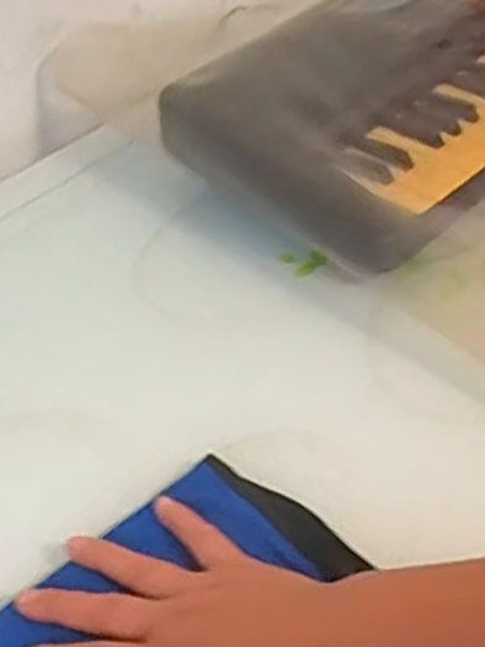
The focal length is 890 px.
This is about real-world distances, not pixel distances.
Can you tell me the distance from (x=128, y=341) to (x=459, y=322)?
0.24 m

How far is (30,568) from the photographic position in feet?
1.75

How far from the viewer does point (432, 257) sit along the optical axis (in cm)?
65.0

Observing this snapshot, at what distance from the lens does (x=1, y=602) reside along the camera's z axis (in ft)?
1.65

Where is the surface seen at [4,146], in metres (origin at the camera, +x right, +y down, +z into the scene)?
(-0.216, -0.159, 0.871)

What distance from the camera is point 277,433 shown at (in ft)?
1.95

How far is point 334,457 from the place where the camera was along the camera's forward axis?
1.877 ft

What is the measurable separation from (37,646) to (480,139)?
515mm

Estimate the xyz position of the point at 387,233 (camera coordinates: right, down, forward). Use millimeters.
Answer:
(106, -65, 653)

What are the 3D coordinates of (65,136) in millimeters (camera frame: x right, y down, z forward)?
(-162, -171, 879)

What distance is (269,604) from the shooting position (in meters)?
0.44

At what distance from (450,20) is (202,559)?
1.843ft

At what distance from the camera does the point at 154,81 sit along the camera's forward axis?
857 millimetres

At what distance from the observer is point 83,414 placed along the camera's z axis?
2.053ft

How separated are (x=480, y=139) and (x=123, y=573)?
45.7cm

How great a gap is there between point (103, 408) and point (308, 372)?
14.4cm

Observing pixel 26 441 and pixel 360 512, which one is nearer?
pixel 360 512

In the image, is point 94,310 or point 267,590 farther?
point 94,310

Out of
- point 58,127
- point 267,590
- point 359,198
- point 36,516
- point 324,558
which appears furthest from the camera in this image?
point 58,127

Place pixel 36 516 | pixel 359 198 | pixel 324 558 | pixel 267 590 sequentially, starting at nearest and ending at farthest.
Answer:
pixel 267 590 < pixel 324 558 < pixel 36 516 < pixel 359 198

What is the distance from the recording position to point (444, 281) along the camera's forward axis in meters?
0.65

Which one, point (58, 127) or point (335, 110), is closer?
point (335, 110)

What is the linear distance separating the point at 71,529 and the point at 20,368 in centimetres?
15.5
